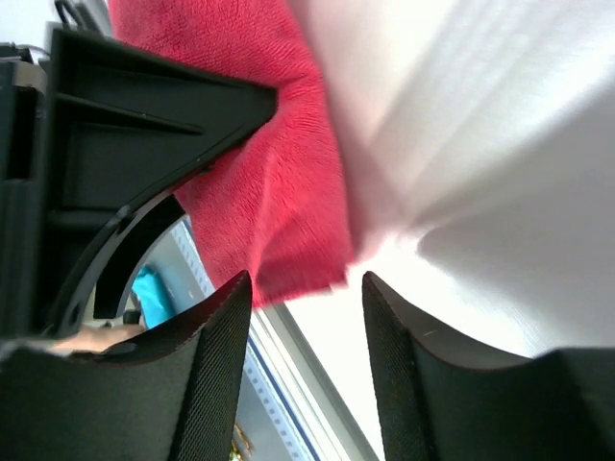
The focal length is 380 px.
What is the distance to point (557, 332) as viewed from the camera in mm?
110

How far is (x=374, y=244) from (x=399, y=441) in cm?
8.7

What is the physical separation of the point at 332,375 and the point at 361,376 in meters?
0.04

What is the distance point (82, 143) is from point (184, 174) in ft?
0.12

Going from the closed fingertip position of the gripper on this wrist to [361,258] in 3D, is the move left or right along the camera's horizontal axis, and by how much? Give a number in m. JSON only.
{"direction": "right", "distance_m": 0.024}

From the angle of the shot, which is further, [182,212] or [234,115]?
[182,212]

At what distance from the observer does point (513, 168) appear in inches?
4.09

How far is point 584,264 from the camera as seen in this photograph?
0.320 feet

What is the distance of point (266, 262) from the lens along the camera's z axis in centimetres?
15.8

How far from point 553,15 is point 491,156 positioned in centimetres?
3.6

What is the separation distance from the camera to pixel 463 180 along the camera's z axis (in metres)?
0.12

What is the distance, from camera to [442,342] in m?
0.08

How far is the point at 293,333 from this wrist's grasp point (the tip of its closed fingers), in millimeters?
163

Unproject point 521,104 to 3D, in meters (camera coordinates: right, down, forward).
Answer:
(0.054, -0.034, 0.097)

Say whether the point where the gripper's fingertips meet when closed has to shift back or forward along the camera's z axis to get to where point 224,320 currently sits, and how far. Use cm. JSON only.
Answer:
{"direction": "back", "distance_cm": 4.9}

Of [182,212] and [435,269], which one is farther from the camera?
[182,212]

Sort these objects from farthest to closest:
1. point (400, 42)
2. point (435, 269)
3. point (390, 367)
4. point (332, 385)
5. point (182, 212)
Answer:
point (332, 385), point (182, 212), point (435, 269), point (400, 42), point (390, 367)

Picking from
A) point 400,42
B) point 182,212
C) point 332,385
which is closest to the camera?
point 400,42

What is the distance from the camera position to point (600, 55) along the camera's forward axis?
8.1 centimetres

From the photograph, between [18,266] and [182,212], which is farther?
[182,212]

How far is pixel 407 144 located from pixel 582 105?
0.05 metres

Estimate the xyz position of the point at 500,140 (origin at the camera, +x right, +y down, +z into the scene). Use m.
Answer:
(0.053, -0.026, 0.104)

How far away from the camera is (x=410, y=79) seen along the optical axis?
12.0 cm

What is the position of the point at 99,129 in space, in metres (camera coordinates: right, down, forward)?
(-0.076, -0.037, 0.134)

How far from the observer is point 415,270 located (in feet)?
0.49

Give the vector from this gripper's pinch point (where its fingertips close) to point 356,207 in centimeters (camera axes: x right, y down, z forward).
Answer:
(2.0, -2.8, 1.5)
